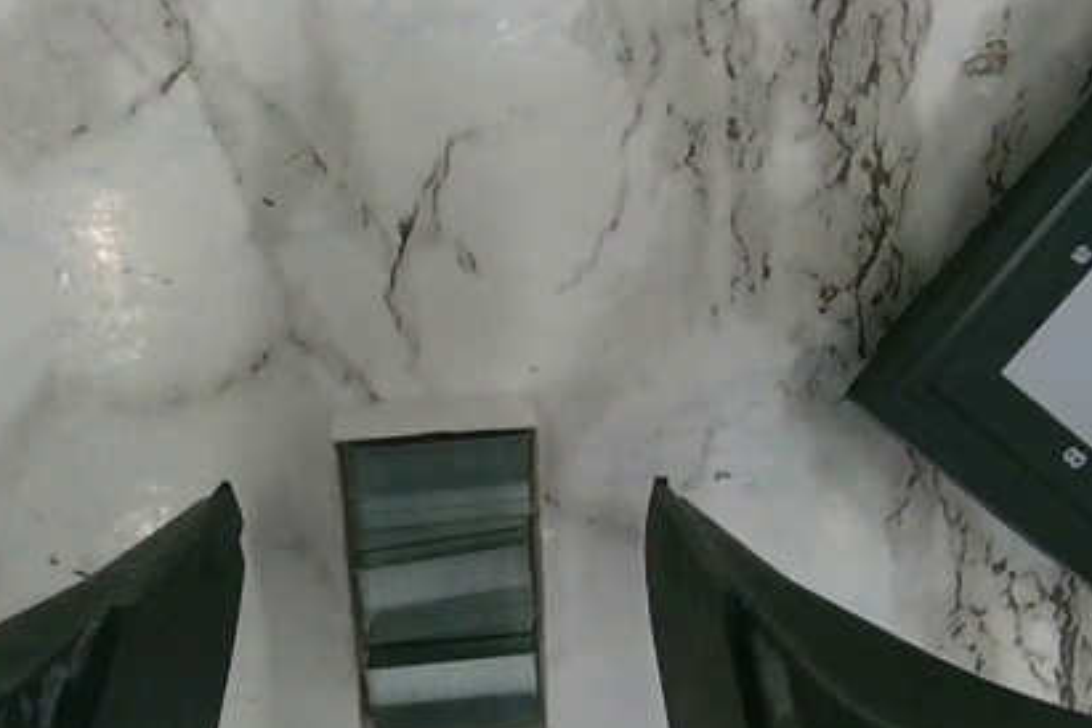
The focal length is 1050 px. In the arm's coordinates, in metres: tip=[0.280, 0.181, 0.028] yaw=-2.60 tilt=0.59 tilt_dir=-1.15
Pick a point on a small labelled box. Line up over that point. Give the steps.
Small labelled box: pixel (437, 471)
Going straight down, the gripper lands at: (439, 514)
Offset right in the image ≈ 0.000 m
Offset up in the image ≈ 0.007 m
Image right, in the arm's axes = (cos(yaw), sin(yaw)) = (cos(-2.60), sin(-2.60)) = (-0.857, -0.516)
Image up, in the arm's axes = (-sin(yaw), cos(yaw)) = (0.516, -0.857)
Move = offset right · image right + offset up · image up = 0.000 · (-0.857, -0.516) + 0.007 · (0.516, -0.857) = (0.004, -0.006) m
New position = tip + move = (0.280, 0.181) + (0.004, -0.006) = (0.284, 0.175) m
Length of the move = √(0.004² + (-0.006)²) = 0.007 m
Already lined up (within 0.02 m)? 0.007 < 0.02, so yes
